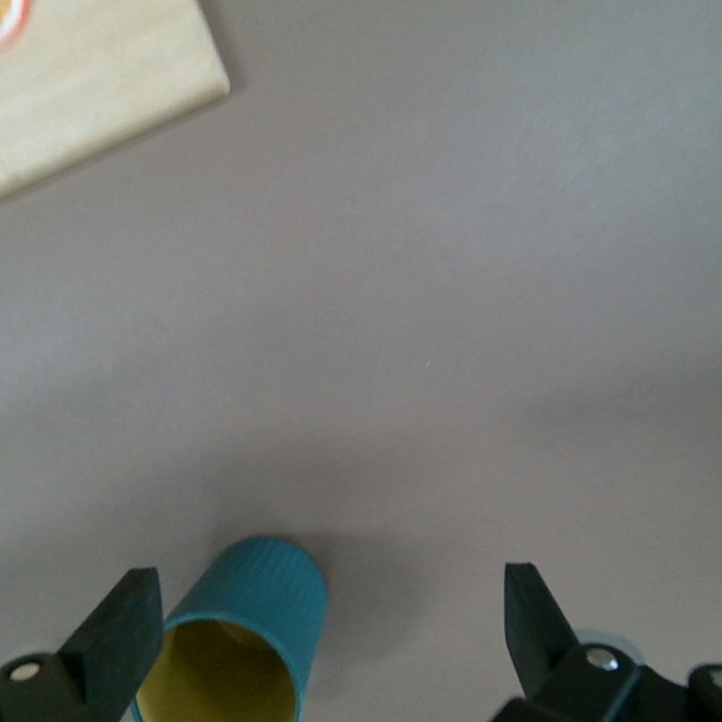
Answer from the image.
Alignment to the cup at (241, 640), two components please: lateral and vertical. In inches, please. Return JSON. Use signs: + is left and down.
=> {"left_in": 2.7, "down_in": 5.3}
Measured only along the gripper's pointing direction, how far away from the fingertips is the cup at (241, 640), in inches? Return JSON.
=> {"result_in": 7.1}
